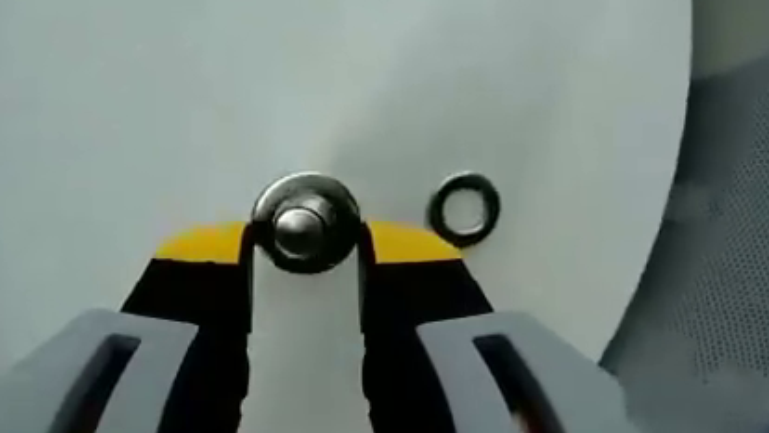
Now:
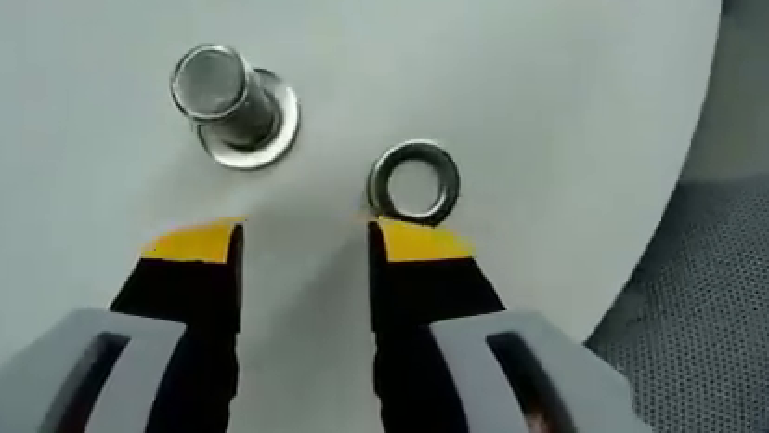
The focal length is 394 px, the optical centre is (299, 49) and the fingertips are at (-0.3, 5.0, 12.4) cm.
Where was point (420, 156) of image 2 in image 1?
[461, 184]
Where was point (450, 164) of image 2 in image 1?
[489, 186]
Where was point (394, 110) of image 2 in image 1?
[425, 151]
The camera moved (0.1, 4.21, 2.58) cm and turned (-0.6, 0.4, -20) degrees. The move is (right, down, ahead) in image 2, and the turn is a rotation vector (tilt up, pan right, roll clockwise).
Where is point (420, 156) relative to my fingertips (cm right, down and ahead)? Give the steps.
In image 1: (461, 184)
Lens distortion: too large to triangulate
Depth by eye: about 14.2 cm
Right of the camera: about 4.6 cm
Down from the camera: about 4.1 cm
From the fingertips = (right, down, depth) - fingertips = (4.6, 4.1, 14.2) - (-0.3, 5.0, 12.4) = (4.9, -0.9, 1.8) cm
Between the fingers? no
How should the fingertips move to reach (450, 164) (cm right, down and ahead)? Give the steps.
In image 1: (489, 186)
Lens distortion: too large to triangulate
Depth by eye: about 14.0 cm
Right of the camera: about 5.8 cm
Down from the camera: about 4.5 cm
From the fingertips = (right, down, depth) - fingertips = (5.8, 4.5, 14.0) - (-0.3, 5.0, 12.4) = (6.1, -0.5, 1.6) cm
Between the fingers? no
